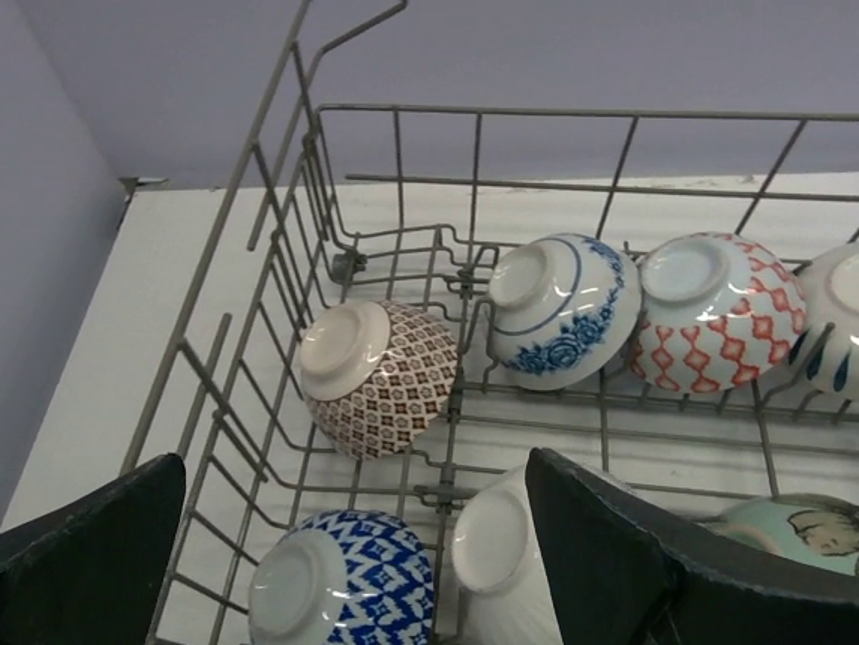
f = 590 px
**Question:** Advance the TCP 10 inches along its approach direction: would it remain short of the red patterned bowl located at <717, 315>? Yes or no?
**Answer:** no

**Question:** Check whether the camera can see a brown patterned bowl. Yes or no?
**Answer:** yes

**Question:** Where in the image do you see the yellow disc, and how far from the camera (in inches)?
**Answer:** I don't see any yellow disc in this image.

**Question:** Is the blue floral bowl located at <559, 308> left or right of the robot hand?
**Answer:** My answer: right.

